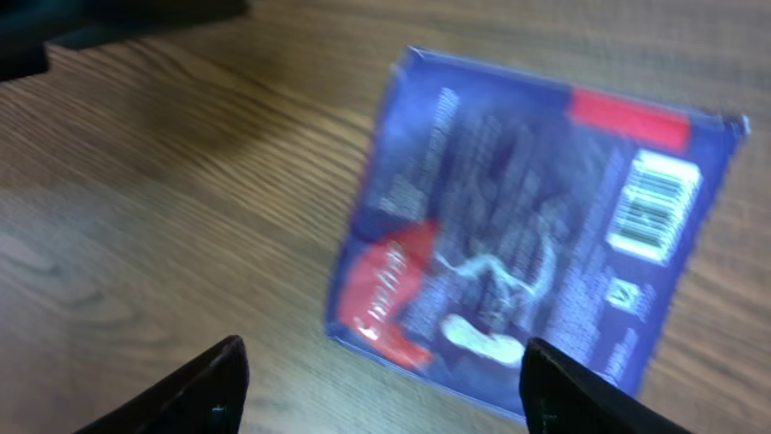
1. In Hebrew reading order, which of the barcode at <659, 191> or the purple packet at <542, 181> would be read first?
the barcode
2. Sweeping across the image from its left edge, which of the barcode at <659, 191> or the purple packet at <542, 181> would the gripper draw level with first?
the purple packet
3. From one position equally far from both, which of the barcode at <659, 191> or the purple packet at <542, 181> would only fit entirely in the frame at a wider zoom?
the purple packet
